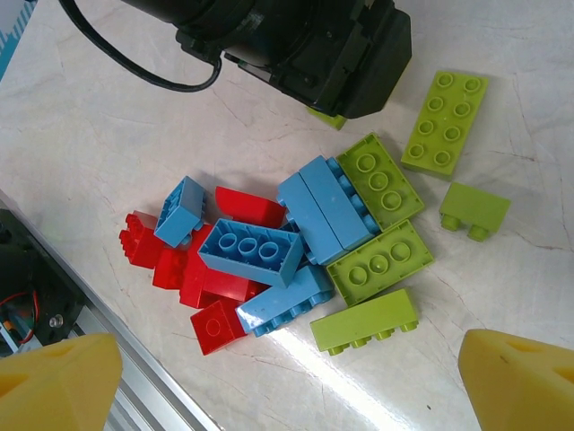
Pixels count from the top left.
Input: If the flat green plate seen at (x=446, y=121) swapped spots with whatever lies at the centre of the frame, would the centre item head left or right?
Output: right
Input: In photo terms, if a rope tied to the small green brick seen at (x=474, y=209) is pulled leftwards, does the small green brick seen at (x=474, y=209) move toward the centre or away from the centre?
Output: toward the centre
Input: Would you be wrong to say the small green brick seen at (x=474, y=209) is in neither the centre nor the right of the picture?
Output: yes
